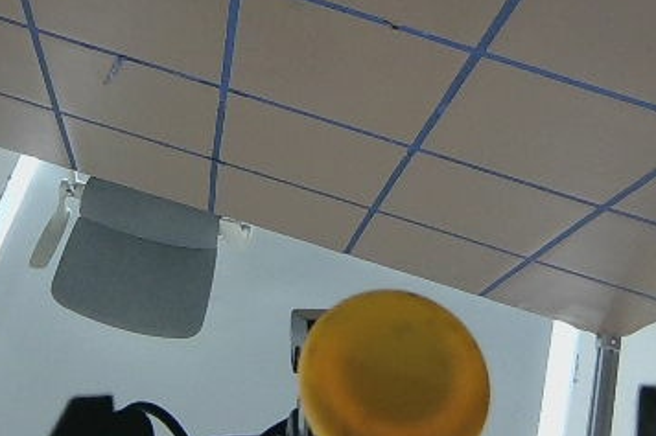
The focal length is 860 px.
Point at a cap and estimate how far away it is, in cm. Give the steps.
Location: (395, 379)
Edge pixels: (299, 386), (491, 386)
Size in pixels = 491 - 299 = 192 px
Physical size: about 4.1 cm
Depth = focal length * physical size / size in pixels = 860 * 4.1 / 192 = 18.4 cm
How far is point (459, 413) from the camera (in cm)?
17.7
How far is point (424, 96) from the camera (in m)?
0.91
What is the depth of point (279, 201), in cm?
131.6
